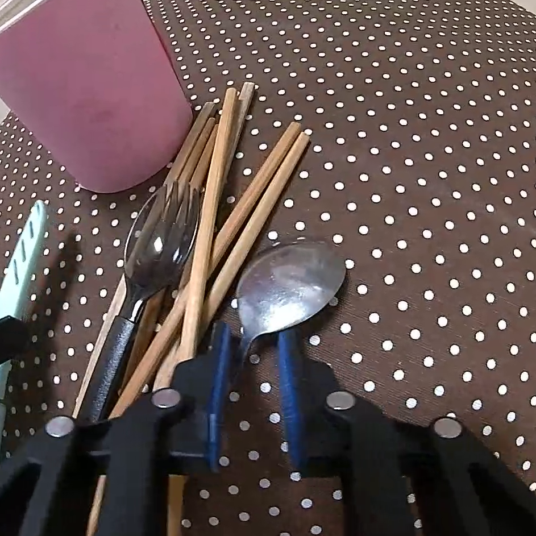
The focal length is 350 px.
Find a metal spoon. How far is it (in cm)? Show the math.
Location: (291, 281)
Edges: (240, 316), (338, 250)
Size in pixels = √((338 - 240)² + (316 - 250)²) = 118 px
True size ≈ 4.5 cm
Distance from the camera = focal length × true size / size in pixels = 350 × 4.5 / 118 = 13.3 cm
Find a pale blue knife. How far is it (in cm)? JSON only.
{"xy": [13, 291], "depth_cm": 13.8}
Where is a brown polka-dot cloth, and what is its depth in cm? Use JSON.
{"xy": [499, 204], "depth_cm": 13.6}
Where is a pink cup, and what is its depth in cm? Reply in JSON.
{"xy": [76, 58], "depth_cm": 10.8}
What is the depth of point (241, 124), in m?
0.18
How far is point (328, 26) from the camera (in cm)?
21.1
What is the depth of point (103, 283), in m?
0.16
